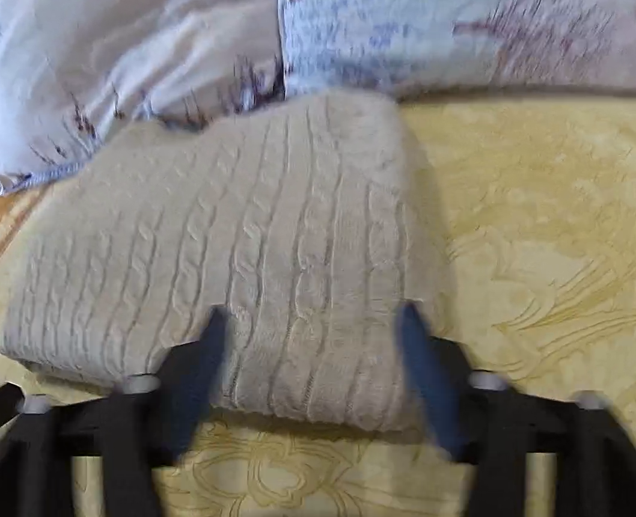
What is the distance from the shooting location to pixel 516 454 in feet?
0.19

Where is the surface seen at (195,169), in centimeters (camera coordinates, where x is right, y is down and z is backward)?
(-7.1, -5.1, -20.2)

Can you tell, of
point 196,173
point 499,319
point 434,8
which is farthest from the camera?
point 434,8

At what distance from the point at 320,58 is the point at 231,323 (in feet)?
0.75

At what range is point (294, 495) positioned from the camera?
0.411 feet

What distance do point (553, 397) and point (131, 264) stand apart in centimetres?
19.9

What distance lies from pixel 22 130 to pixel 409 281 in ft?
1.56

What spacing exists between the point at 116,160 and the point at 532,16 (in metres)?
0.33

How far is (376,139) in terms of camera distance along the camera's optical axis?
0.18 meters

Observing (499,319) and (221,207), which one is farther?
(221,207)

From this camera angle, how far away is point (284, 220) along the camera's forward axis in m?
0.16

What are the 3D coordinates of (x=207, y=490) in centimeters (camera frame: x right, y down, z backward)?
(-4.6, 10.1, -13.2)

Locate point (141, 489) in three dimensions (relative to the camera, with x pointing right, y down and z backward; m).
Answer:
(-0.029, 0.040, -0.049)

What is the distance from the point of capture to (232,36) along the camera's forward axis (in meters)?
0.29

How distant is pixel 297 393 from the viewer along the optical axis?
11.8cm

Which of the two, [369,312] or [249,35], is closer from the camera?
[369,312]

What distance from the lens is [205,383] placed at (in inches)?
3.50

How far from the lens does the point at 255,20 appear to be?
0.940 feet

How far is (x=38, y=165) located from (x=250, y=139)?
37.8cm

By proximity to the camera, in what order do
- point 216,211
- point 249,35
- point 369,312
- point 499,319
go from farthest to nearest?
point 249,35, point 216,211, point 499,319, point 369,312

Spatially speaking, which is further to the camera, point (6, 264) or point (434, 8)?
point (6, 264)

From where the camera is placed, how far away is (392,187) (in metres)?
0.15

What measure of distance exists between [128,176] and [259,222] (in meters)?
0.12
